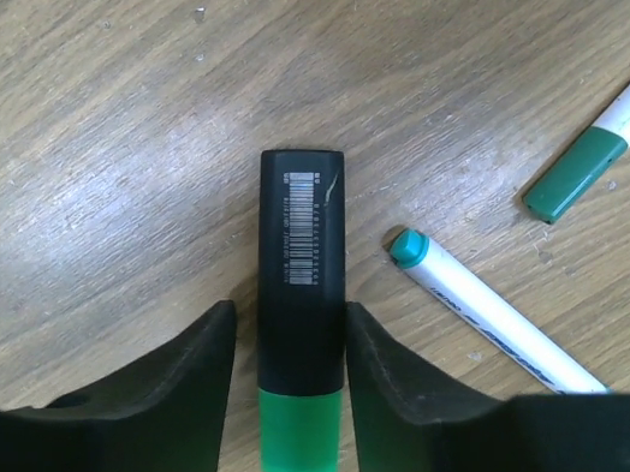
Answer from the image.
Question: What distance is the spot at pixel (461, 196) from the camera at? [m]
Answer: ~0.149 m

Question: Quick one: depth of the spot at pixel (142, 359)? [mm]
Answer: ~97 mm

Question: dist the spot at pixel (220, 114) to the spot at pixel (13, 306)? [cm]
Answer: ~9.0 cm

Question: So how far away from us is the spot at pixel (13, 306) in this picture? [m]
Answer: ~0.146 m

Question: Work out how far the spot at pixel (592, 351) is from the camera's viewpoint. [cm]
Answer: ~16.4 cm

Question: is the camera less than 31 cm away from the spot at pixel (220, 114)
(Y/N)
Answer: Y

